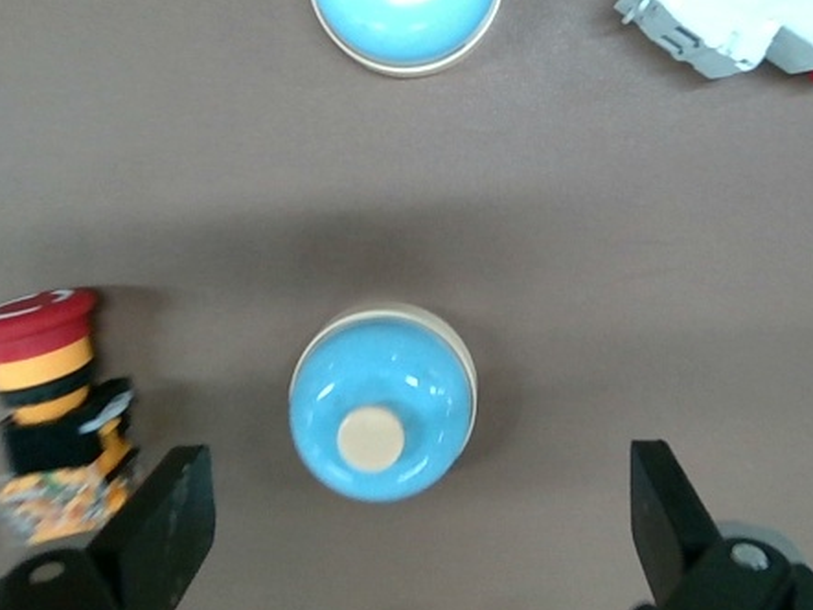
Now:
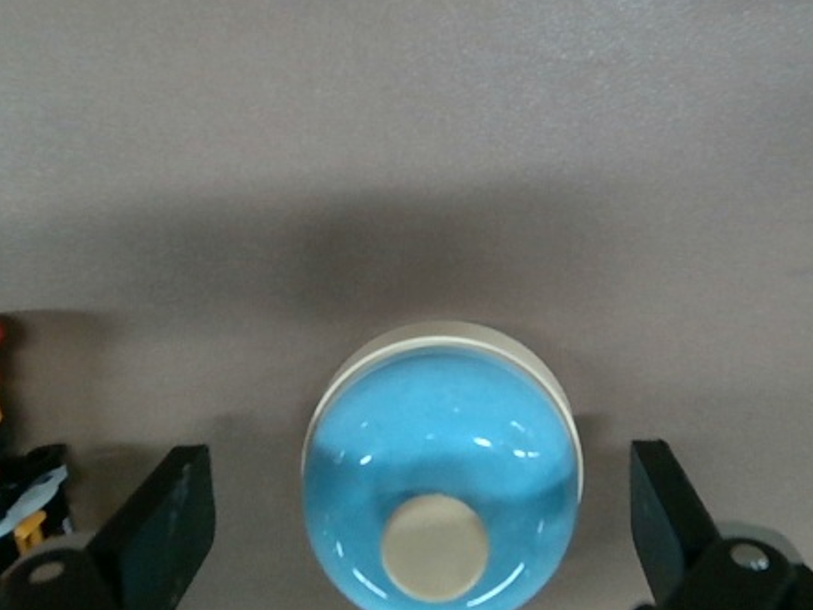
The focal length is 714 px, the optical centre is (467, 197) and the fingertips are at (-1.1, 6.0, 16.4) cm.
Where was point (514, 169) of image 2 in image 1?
[439, 202]
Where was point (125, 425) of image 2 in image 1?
[172, 366]
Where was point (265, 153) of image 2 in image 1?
[272, 185]
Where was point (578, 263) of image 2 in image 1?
[481, 265]
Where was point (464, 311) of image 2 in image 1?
[404, 294]
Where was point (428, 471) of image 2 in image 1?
[370, 394]
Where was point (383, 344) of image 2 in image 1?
[347, 315]
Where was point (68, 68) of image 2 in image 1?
[140, 123]
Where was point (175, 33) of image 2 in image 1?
[213, 103]
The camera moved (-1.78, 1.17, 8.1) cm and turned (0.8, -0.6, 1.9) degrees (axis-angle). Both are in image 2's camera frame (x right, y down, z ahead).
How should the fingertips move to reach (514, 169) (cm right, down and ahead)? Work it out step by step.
In image 1: (439, 202)
Lens distortion: small
With the camera's turn undone = (439, 202) rotated by (-0.8, 0.6, -1.9) degrees = (447, 213)
Disparity in x = 447 − 514 = -67 px
Pixels from centre = 447 − 467 = -20 px
Depth = (focal length × move right − pixels from centre × move ahead) ÷ disparity = (714 × (-1.78) − (-20) × 8.1) ÷ (-67) = (-1270.92 − (-162)) ÷ (-67) = -1108.92 ÷ (-67) = 16.6 cm
Right of the camera = (x − centre x) × depth ÷ focal length = (514 − 467) × 16.6 ÷ 714 = 1.1 cm
Down from the camera = (y − centre y) × depth ÷ focal length = (169 − 197) × 16.6 ÷ 714 = -0.7 cm
From the fingertips = (right, down, depth) − fingertips = (1.1, -0.7, 16.6) − (-1.1, 6.0, 16.4) = (2.2, -6.7, 0.2) cm
Would the fingertips close on that exact spot? no
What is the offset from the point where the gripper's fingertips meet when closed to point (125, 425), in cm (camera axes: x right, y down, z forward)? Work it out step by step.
In image 1: (172, 366)
Lens distortion: small
With the camera's turn undone = (172, 366) rotated by (-0.8, 0.6, -1.9) degrees = (186, 385)
Disparity in x = 186 − 125 = 61 px
Pixels from centre = 186 − 467 = -281 px
Depth = (focal length × move right − pixels from centre × move ahead) ÷ disparity = (714 × (-1.78) − (-281) × 8.1) ÷ 61 = (-1270.92 − (-2276.1)) ÷ 61 = 1005.18 ÷ 61 = 16.5 cm
Right of the camera = (x − centre x) × depth ÷ focal length = (125 − 467) × 16.5 ÷ 714 = -7.9 cm
Down from the camera = (y − centre y) × depth ÷ focal length = (425 − 197) × 16.5 ÷ 714 = 5.3 cm
From the fingertips = (right, down, depth) − fingertips = (-7.9, 5.3, 16.5) − (-1.1, 6.0, 16.4) = (-6.8, -0.7, 0.1) cm
Would the fingertips close on that exact spot? no
